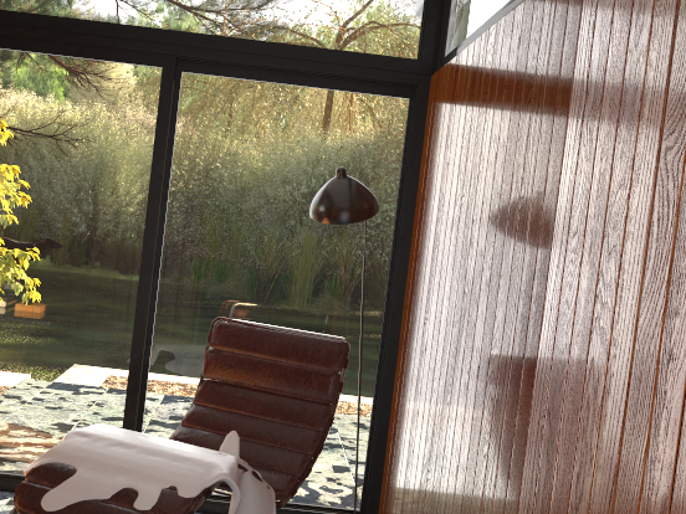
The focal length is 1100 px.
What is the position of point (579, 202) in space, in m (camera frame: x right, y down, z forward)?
(0.48, -0.11, 2.25)

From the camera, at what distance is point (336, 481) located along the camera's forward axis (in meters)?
4.79

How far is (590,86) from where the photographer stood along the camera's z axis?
227 centimetres

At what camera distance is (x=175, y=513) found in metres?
3.12

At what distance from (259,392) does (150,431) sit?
0.81 meters

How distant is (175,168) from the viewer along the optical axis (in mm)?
4688

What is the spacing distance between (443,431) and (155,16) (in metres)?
2.23

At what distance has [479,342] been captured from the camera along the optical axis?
3.08 metres

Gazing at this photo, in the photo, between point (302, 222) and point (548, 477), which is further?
point (302, 222)

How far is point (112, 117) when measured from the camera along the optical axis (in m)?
4.62

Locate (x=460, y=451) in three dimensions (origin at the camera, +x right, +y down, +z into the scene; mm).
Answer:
(333, 553, 3154)

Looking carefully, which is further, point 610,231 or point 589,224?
point 589,224

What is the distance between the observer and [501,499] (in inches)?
103

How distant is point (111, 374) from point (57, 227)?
2.18 ft

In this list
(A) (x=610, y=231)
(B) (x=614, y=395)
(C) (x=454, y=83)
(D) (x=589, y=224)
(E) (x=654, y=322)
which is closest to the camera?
(E) (x=654, y=322)

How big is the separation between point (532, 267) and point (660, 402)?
0.90 m

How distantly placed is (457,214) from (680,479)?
2113 millimetres

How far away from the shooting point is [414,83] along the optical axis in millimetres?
4691

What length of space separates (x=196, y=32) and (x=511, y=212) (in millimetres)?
2204

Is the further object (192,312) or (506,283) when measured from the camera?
(192,312)

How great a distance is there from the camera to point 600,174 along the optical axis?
2134 mm

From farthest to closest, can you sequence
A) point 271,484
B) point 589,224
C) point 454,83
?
point 454,83
point 271,484
point 589,224

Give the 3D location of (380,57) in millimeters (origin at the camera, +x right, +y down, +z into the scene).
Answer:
(158, -842, 4668)
